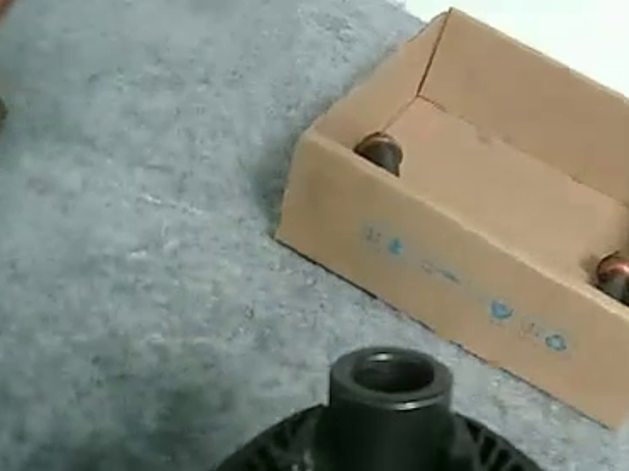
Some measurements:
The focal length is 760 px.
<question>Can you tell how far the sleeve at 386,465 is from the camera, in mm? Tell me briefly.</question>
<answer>About 110 mm from the camera.</answer>
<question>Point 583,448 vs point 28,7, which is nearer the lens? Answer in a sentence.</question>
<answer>Point 583,448 is nearer.</answer>
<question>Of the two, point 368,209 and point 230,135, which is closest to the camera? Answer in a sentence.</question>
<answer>That would be point 368,209.</answer>
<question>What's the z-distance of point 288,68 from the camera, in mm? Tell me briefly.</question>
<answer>Approximately 400 mm.</answer>
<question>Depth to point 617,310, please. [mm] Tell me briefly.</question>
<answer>Roughly 242 mm.</answer>
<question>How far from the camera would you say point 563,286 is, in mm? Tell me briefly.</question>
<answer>Close to 246 mm.</answer>
